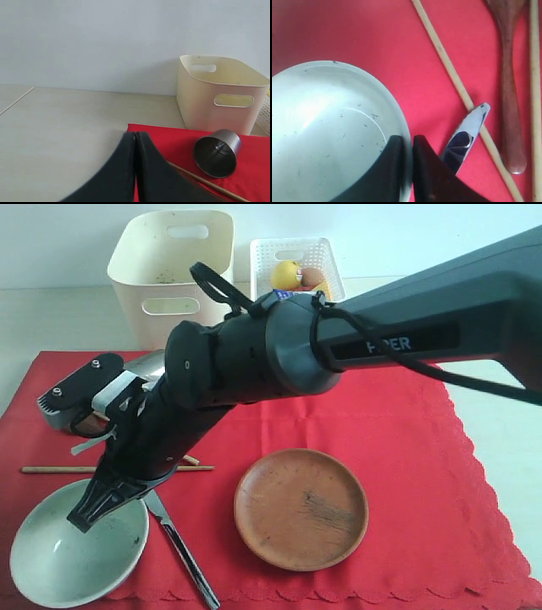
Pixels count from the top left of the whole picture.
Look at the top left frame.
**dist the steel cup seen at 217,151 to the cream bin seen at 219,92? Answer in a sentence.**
It's about 11.8 cm.

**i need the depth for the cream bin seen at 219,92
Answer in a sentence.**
It's 42.7 cm away.

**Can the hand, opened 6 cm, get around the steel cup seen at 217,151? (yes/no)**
no

